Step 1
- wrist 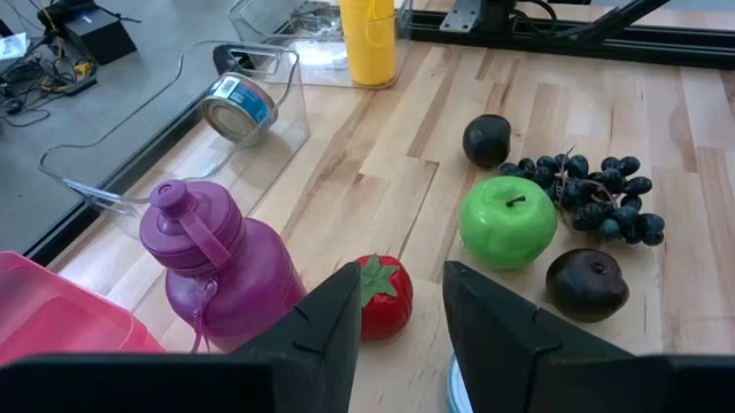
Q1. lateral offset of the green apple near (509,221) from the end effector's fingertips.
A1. Relative to the jaws, the side-to-side position of the green apple near (509,221) is 99 mm to the right.

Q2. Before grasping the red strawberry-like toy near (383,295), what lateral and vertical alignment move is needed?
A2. Getting the TCP in line with the red strawberry-like toy near (383,295) takes 2 mm to the left and 97 mm down.

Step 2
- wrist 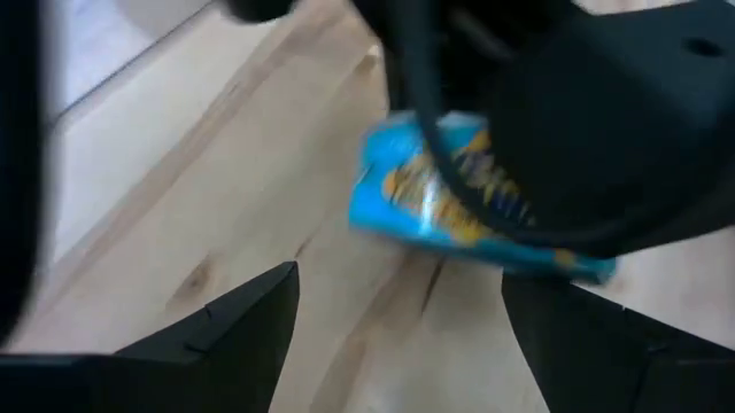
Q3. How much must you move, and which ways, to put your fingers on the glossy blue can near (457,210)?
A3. For the tool tip to get to the glossy blue can near (457,210), move it 11 mm to the right, 25 mm up and 12 mm back.

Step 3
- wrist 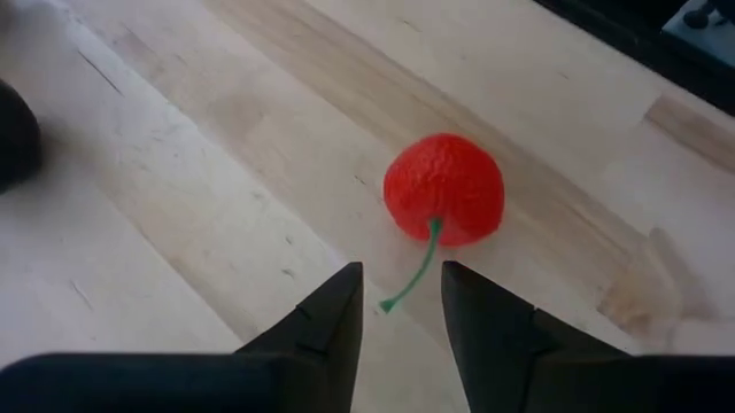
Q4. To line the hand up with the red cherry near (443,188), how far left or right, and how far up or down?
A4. Depth aside, aligning with the red cherry near (443,188) needs a move of 12 mm to the right and 23 mm up.

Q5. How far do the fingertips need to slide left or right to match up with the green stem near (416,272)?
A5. To be in line with the green stem near (416,272), the fingertips should slide 6 mm to the right.

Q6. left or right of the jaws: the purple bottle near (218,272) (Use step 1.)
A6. Relative to the gripper, the purple bottle near (218,272) is on the left.

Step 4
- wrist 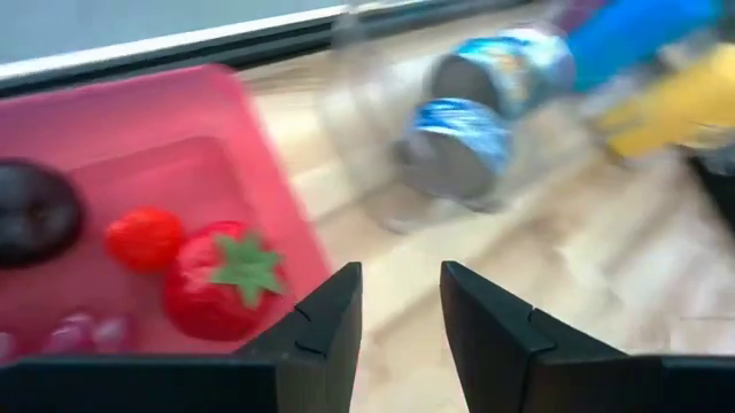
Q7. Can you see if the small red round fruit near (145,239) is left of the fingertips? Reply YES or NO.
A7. YES

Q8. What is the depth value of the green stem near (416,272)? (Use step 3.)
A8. The photo places the green stem near (416,272) at a depth of 135 mm.

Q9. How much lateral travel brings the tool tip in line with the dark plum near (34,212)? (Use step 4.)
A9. For the fingers to line up with the dark plum near (34,212), the hand should shift 174 mm to the left.

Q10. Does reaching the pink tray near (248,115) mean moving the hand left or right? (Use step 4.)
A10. Compared with the jaws, the pink tray near (248,115) is off to the left.

